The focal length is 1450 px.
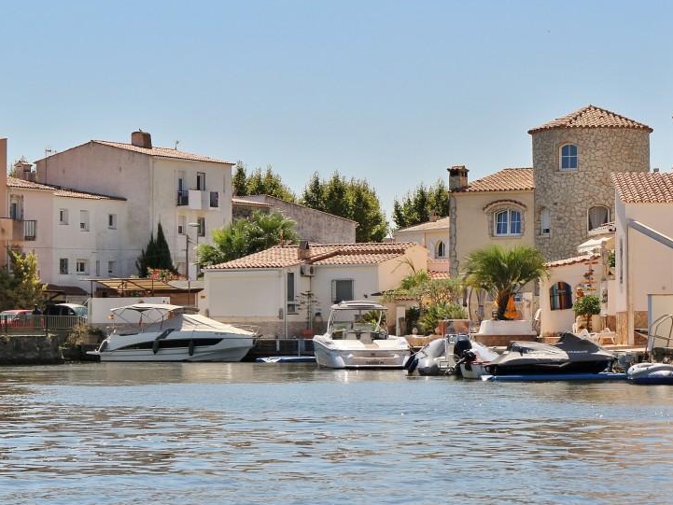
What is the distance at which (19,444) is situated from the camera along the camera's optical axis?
20103mm

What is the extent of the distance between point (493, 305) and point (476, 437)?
42.1 m

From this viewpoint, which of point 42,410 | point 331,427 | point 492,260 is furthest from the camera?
point 492,260

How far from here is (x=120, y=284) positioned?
7142 cm

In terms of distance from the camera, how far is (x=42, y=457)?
18.3m

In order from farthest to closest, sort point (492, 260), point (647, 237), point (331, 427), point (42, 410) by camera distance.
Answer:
point (492, 260)
point (647, 237)
point (42, 410)
point (331, 427)

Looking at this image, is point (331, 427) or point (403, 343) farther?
point (403, 343)

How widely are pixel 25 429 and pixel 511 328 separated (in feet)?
101

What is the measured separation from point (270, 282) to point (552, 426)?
4839 centimetres

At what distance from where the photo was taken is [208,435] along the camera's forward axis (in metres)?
21.7

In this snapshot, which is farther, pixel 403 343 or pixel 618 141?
pixel 618 141

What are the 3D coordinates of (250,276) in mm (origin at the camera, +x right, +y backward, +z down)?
(-4217, -71079, 1192)

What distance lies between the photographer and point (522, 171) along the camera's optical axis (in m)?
73.8

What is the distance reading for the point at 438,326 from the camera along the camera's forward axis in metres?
59.8

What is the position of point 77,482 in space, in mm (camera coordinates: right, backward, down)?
(-2804, -15688, 2482)

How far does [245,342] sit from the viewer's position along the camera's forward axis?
62.0 metres

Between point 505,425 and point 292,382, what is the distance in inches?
683

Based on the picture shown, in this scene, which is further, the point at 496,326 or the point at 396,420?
the point at 496,326

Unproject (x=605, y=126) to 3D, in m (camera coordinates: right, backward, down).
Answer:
(12.12, -64.98, -5.68)

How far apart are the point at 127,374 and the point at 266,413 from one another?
21534mm

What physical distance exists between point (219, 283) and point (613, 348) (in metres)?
32.0

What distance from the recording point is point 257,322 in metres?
71.0

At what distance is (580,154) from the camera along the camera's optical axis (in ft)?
214
